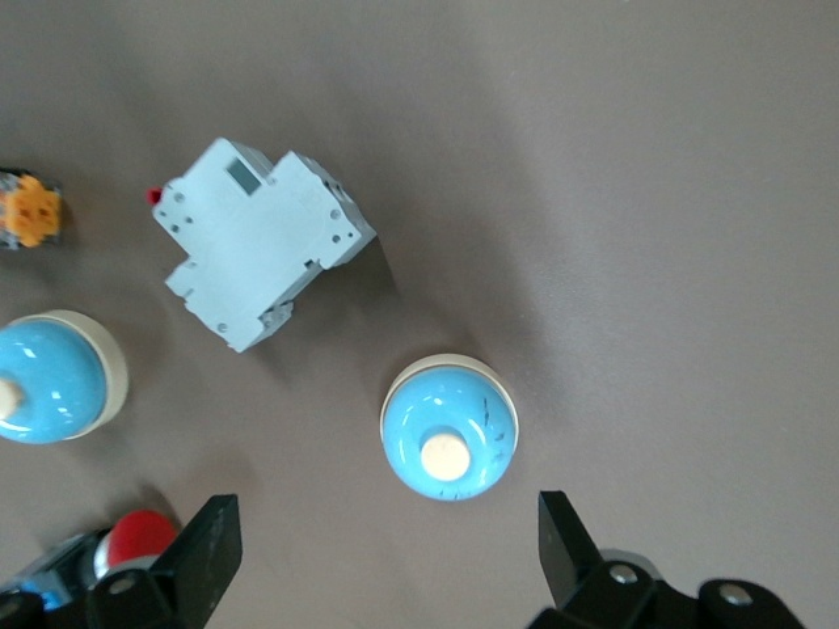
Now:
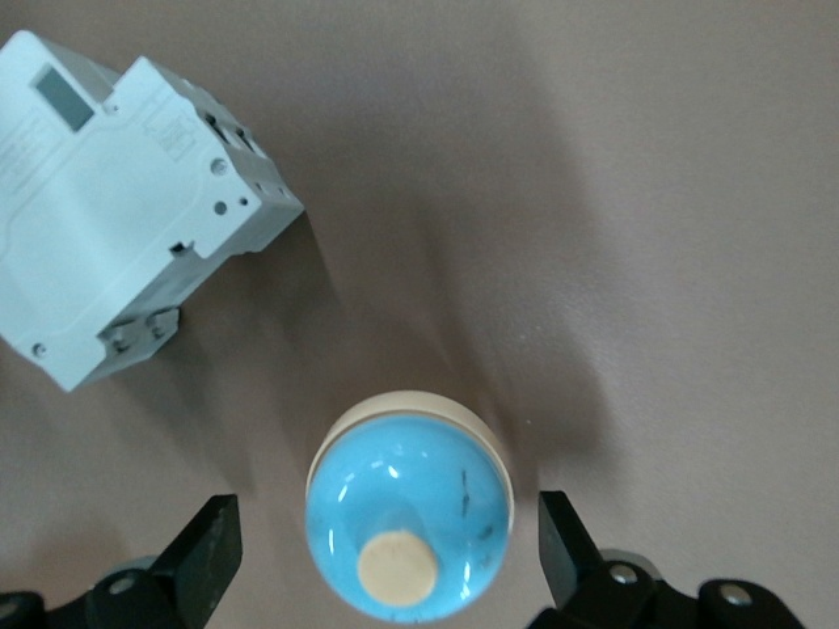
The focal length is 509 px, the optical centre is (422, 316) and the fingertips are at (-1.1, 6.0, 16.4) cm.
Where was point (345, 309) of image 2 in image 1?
[403, 299]
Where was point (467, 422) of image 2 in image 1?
[485, 371]
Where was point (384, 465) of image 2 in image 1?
[432, 398]
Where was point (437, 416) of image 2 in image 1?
[466, 367]
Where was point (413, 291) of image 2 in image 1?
[446, 285]
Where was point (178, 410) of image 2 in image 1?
[291, 367]
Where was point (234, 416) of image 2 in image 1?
[328, 371]
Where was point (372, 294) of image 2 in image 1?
[420, 288]
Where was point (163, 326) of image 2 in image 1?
[284, 313]
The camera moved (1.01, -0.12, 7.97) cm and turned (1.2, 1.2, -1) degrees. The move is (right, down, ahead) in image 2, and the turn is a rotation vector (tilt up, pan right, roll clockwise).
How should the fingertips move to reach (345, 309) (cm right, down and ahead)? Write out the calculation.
Same point in image 1: (403, 299)
Lens distortion: small
Corrected for the turn = (403, 299) rotated by (-1.2, -1.2, 1) degrees = (393, 309)
Parallax in x = 393 - 345 = 48 px
Pixels from centre = 393 - 422 = -29 px
Depth = (focal length · move right - pixels from centre · move ahead) / parallax = (509 · 1.01 - (-29) · 7.97) / 48 = (514.09 - (-231.13)) / 48 = 745.22 / 48 = 15.5 cm
Right of the camera = (x - centre x) · depth / focal length = (345 - 422) · 15.5 / 509 = -2.3 cm
Down from the camera = (y - centre y) · depth / focal length = (309 - 316) · 15.5 / 509 = -0.2 cm
From the fingertips = (right, down, depth) - fingertips = (-2.3, -0.2, 15.5) - (-1.1, 6.0, 16.4) = (-1.2, -6.2, -0.9) cm
Between the fingers? no
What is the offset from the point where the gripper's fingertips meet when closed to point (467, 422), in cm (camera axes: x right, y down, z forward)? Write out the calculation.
Same point in image 1: (485, 371)
Lens distortion: small
Corrected for the turn = (485, 371) rotated by (-1.2, -1.2, 1) degrees = (473, 383)
Parallax in y = 383 - 422 = -39 px
Pixels from centre = 383 - 316 = 67 px
Depth = (focal length · move down - pixels from centre · move ahead) / parallax = (509 · (-0.12) - 67 · 7.97) / (-39) = (-61.08 - 533.99) / (-39) = -595.07 / (-39) = 15.3 cm
Right of the camera = (x - centre x) · depth / focal length = (467 - 422) · 15.3 / 509 = 1.4 cm
Down from the camera = (y - centre y) · depth / focal length = (422 - 316) · 15.3 / 509 = 3.2 cm
From the fingertips = (right, down, depth) - fingertips = (1.4, 3.2, 15.3) - (-1.1, 6.0, 16.4) = (2.5, -2.8, -1.1) cm
Between the fingers? no
